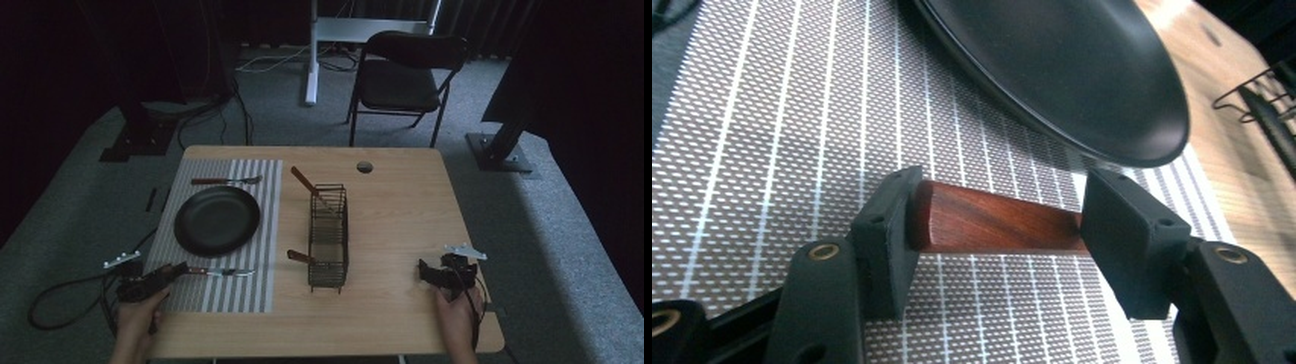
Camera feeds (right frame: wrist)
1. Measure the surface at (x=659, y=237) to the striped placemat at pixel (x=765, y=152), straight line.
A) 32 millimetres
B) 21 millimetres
A) 32 millimetres
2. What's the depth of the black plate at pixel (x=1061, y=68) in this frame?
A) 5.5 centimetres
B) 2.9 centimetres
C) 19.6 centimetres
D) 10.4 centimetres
C) 19.6 centimetres
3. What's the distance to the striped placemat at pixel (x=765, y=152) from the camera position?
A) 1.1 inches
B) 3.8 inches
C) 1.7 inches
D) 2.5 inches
B) 3.8 inches
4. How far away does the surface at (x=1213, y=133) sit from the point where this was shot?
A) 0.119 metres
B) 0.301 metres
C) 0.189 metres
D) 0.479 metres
B) 0.301 metres
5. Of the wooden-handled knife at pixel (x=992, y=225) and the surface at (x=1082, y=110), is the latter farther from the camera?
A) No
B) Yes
B) Yes
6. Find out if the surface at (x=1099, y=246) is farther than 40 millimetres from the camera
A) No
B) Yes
B) Yes
